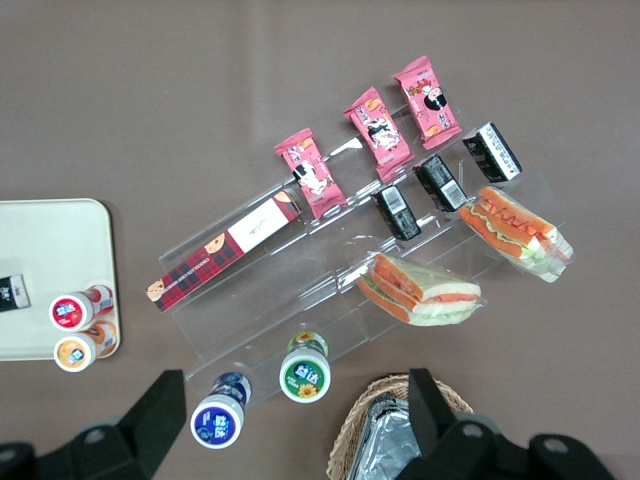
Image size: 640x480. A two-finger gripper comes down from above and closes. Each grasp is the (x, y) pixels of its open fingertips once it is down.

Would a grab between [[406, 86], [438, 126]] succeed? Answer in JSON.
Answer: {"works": false, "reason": "too_narrow"}

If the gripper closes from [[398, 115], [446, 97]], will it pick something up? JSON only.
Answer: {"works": true}

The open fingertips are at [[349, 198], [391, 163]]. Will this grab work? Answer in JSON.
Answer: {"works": false, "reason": "slips"}

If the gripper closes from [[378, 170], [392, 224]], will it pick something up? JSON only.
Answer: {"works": false, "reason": "finger_hits_object"}

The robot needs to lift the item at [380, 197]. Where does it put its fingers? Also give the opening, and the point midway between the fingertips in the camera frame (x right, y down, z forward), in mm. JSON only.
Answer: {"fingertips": [[369, 218], [420, 209]], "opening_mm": 68, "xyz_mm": [93, -35, 507]}

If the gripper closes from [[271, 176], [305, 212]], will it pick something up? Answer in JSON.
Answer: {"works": false, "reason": "off_balance"}

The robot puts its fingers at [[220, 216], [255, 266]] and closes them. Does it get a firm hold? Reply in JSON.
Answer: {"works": true}

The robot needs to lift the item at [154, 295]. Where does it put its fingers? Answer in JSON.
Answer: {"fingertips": [[215, 231], [240, 266]]}

